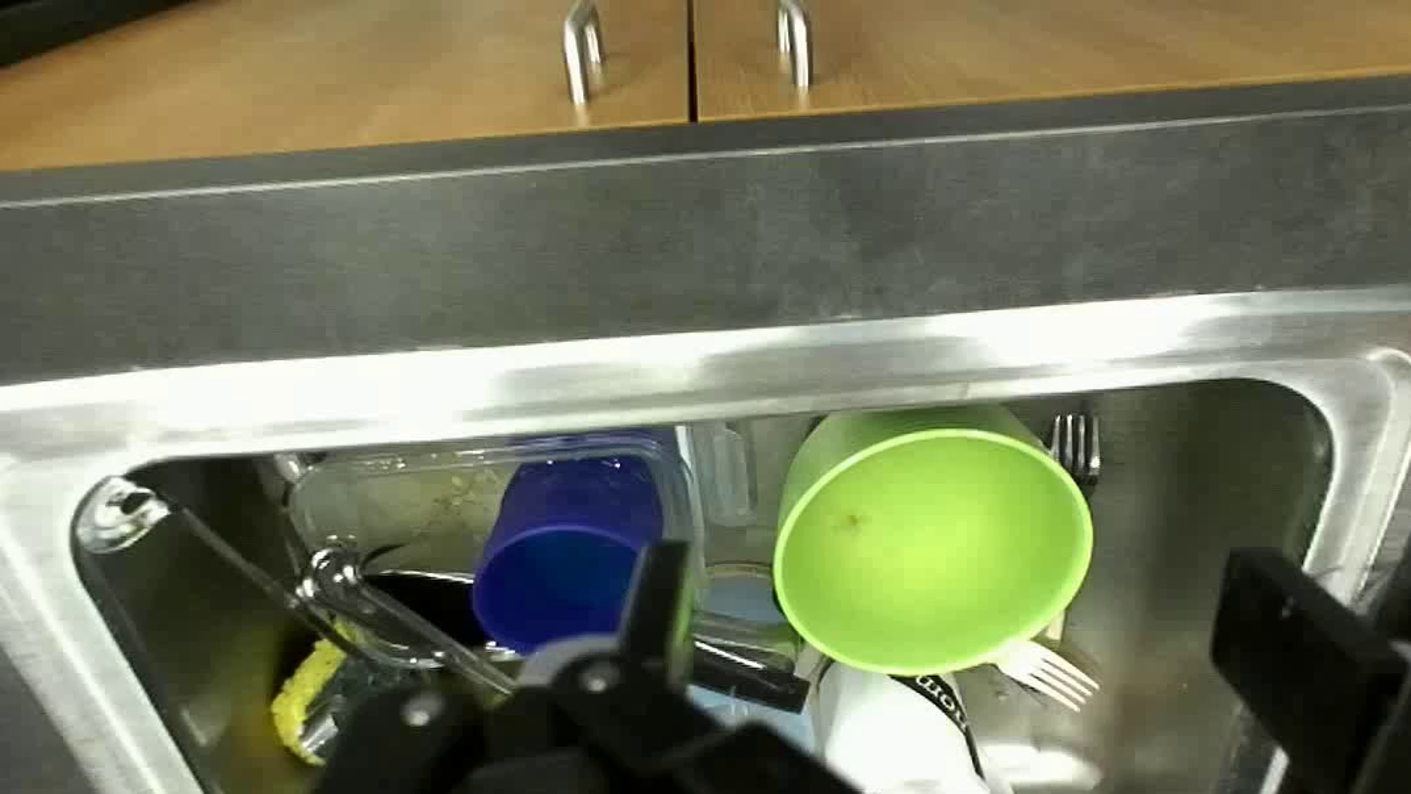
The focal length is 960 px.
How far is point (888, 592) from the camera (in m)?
0.497
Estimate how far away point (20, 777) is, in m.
0.424
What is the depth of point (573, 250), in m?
0.301
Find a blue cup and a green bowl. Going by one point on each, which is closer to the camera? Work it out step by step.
Blue cup: pixel (576, 527), depth ≈ 38.6 cm
Green bowl: pixel (932, 554), depth ≈ 49.7 cm
Compare the depths: 38.6 < 49.7
Answer: blue cup
